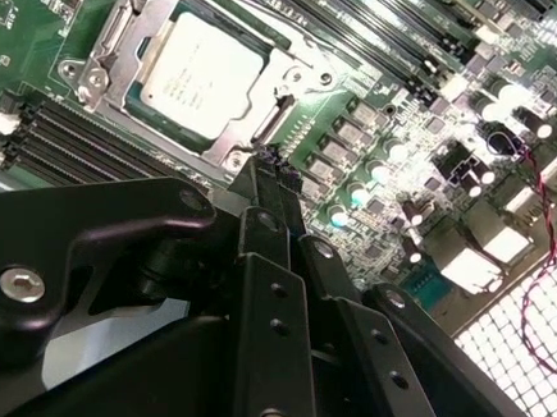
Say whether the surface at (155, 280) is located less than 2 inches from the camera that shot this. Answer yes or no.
no
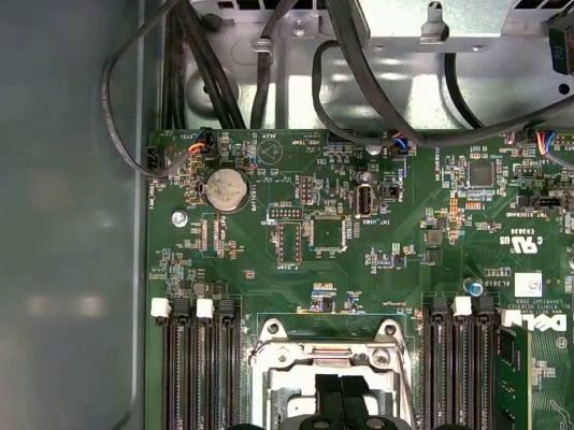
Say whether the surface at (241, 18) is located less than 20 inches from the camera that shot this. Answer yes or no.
yes
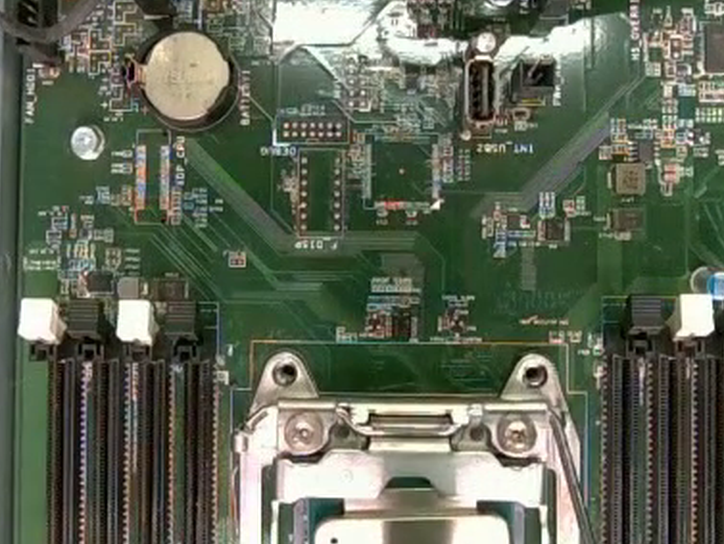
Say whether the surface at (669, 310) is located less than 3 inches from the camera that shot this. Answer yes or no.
no
